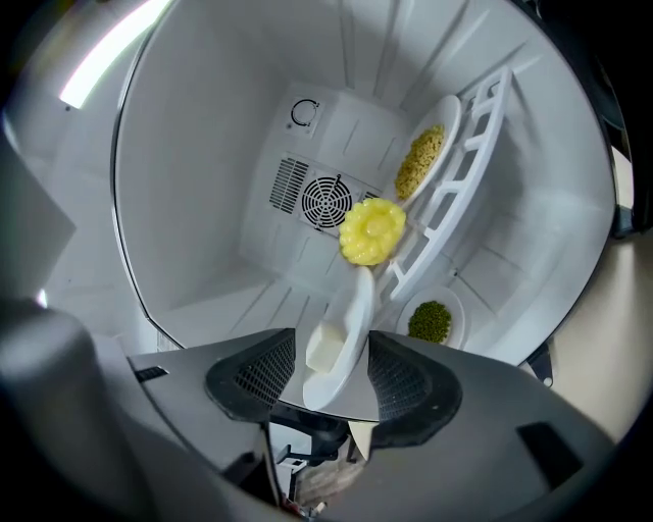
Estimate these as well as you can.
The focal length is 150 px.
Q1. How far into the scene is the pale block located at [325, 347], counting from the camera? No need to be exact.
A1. 125 mm

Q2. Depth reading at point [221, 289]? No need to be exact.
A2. 223 mm

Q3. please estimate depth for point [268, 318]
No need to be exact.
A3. 222 mm

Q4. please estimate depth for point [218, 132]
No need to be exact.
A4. 124 mm

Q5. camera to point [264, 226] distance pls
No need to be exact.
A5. 272 mm

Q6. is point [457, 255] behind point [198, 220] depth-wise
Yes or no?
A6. Yes

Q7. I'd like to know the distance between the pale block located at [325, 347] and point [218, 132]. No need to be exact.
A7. 256 mm

